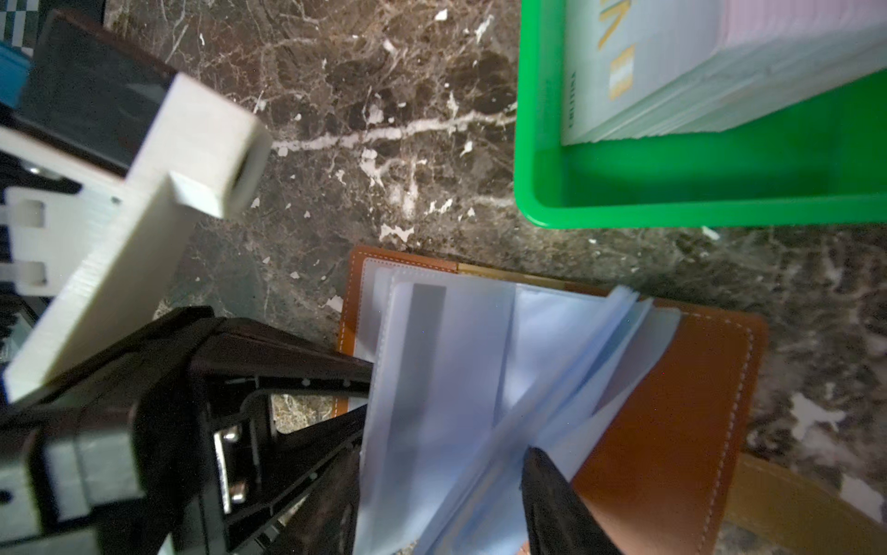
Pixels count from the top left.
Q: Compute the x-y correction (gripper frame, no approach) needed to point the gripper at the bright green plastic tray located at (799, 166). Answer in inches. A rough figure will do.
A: right by 4, then up by 3
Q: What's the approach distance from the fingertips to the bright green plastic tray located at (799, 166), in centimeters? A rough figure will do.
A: 4
